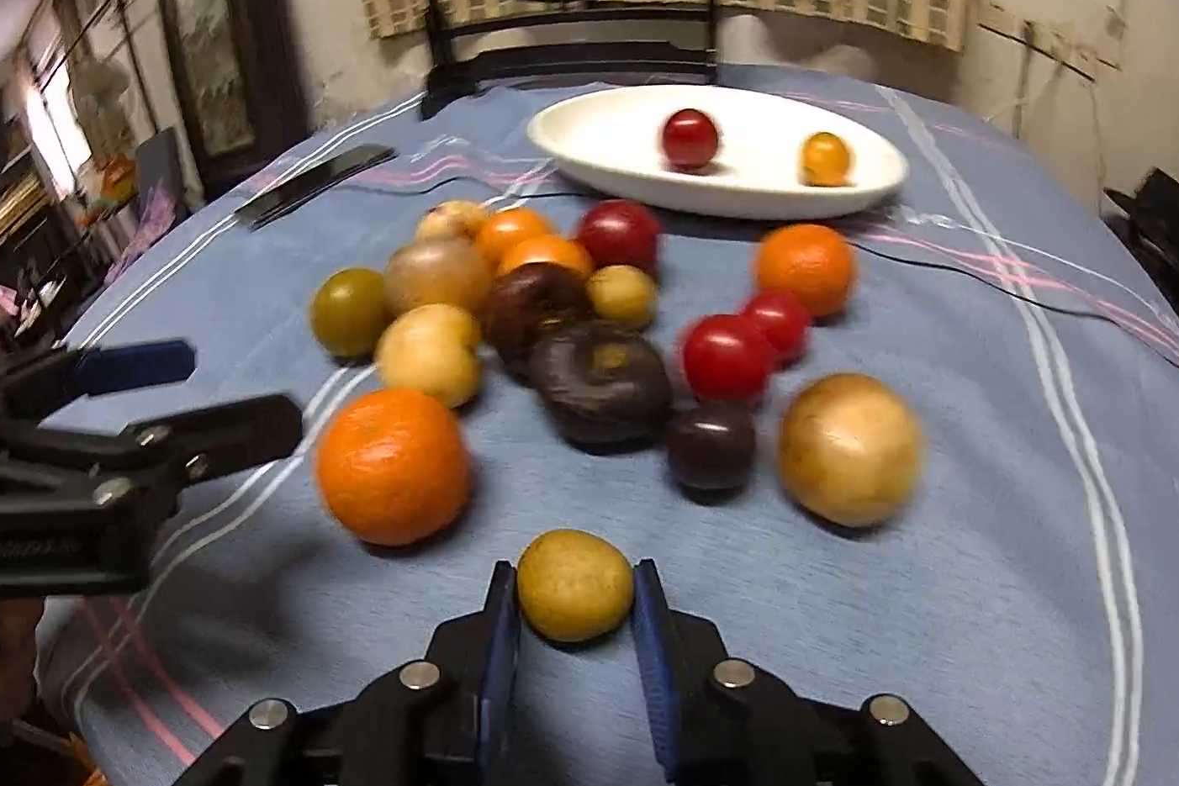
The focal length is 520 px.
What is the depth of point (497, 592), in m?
0.107
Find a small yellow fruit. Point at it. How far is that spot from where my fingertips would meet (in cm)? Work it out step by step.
Where the fingertips would meet: at (583, 588), depth ~ 12.9 cm
Small yellow fruit: at (573, 597), depth ~ 10.9 cm
Forward = object depth - fingertip depth = 10.9 - 12.9 = -2.0 cm
Right of the fingertips ~ -0.2 cm
Down from the fingertips ~ -0.4 cm
Straight-line distance = sqrt(forward**2 + right**2 + down**2) = sqrt((-2.0)**2 + (-0.2)**2 + (-0.4)**2) = 2.0 cm
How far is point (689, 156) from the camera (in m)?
0.271
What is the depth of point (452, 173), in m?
0.320
